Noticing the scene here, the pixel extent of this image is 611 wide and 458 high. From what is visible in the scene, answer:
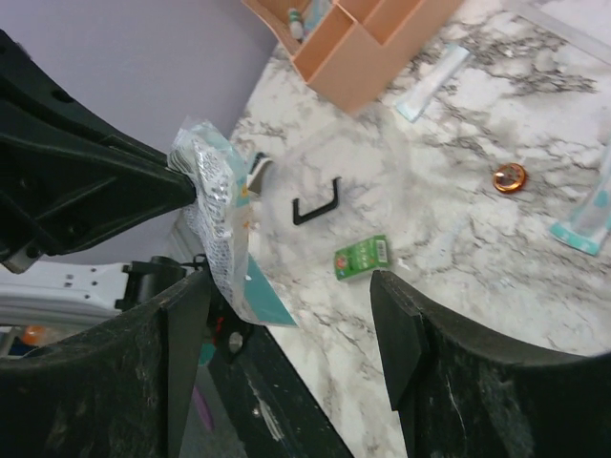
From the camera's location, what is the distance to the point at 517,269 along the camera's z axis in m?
0.29

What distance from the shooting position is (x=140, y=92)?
2.161 ft

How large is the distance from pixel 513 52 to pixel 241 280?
34.8 cm

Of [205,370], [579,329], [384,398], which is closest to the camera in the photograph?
[579,329]

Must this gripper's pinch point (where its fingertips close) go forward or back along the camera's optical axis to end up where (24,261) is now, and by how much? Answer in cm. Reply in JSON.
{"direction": "forward", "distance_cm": 3.4}

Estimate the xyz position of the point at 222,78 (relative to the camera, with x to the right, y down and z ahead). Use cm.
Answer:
(-16.0, -28.9, 71.1)

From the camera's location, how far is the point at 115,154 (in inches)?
6.57

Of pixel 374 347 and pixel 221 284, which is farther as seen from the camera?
pixel 374 347

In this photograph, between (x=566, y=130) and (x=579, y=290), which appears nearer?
(x=579, y=290)

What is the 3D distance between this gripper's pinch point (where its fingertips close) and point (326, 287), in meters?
0.29

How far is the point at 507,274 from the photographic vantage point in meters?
0.30

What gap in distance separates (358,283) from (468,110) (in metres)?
0.21

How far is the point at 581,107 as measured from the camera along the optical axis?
292 millimetres

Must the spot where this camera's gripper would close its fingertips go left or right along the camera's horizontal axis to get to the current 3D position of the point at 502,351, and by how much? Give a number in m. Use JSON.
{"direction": "right", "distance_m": 0.043}

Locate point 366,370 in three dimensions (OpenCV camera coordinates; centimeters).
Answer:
(5.8, 13.8, 36.9)

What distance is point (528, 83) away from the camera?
0.33m

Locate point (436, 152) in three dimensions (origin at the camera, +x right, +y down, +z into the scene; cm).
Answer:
(13.1, -7.9, 37.9)

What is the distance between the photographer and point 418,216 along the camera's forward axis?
1.225ft

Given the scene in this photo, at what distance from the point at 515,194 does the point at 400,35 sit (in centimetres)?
22.2

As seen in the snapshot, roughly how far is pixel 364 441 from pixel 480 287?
0.589 ft

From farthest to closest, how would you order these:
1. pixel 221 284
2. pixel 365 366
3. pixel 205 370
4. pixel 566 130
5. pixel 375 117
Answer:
pixel 205 370, pixel 375 117, pixel 365 366, pixel 566 130, pixel 221 284

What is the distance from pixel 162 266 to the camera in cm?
49.8

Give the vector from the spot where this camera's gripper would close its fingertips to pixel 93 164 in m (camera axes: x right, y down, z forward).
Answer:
(-0.089, -0.048, 0.018)

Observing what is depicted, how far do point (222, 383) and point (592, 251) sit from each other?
462 mm

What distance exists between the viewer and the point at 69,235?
0.19m

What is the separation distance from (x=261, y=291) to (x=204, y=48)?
635 mm
